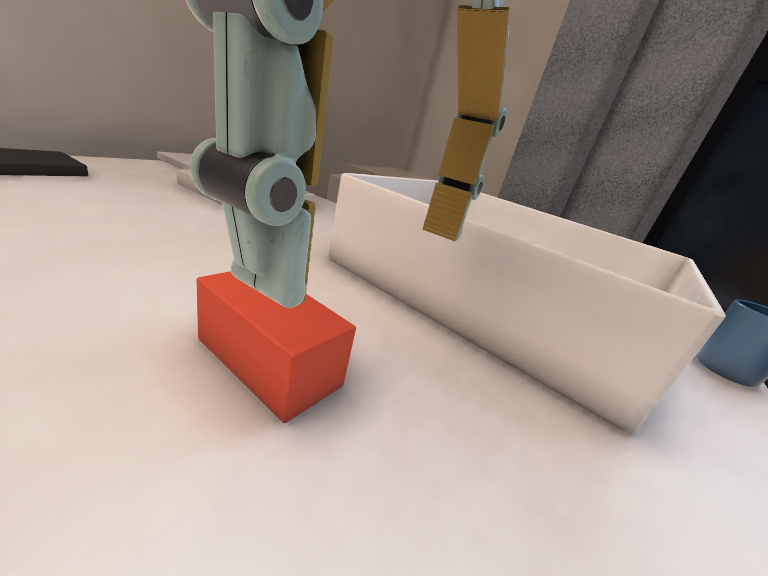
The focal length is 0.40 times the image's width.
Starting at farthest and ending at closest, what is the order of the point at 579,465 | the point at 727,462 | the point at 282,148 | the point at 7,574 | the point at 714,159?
the point at 714,159 → the point at 727,462 → the point at 579,465 → the point at 7,574 → the point at 282,148

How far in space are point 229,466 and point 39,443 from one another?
10.2 centimetres

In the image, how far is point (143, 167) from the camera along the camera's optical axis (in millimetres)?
742

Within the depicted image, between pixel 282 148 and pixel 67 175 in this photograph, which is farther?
pixel 67 175

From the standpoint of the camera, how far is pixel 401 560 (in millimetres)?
169

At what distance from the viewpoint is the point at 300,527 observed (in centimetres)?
17.2

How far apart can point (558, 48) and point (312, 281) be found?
4.908 feet

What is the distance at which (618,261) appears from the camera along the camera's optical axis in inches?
20.11

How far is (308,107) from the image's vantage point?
0.099 metres

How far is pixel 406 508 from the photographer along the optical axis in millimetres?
193

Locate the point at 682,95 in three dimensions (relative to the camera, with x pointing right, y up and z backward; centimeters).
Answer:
(104.5, 67.4, -114.3)

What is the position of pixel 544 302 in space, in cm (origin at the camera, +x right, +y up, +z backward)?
(15.4, -1.4, -31.4)

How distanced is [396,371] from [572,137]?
1462 mm

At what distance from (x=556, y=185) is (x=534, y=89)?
0.679 metres

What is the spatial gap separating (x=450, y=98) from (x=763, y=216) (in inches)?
60.57

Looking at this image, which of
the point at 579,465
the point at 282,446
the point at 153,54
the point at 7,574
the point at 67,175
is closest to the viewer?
the point at 7,574

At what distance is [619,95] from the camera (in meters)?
1.230

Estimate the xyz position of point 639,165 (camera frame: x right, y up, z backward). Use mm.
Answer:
(979, 470, -1252)

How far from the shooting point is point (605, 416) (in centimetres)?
30.1

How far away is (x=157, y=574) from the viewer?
0.144 meters

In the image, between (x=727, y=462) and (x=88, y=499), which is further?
(x=727, y=462)

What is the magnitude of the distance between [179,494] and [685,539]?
31.6cm

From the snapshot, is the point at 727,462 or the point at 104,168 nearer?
the point at 727,462
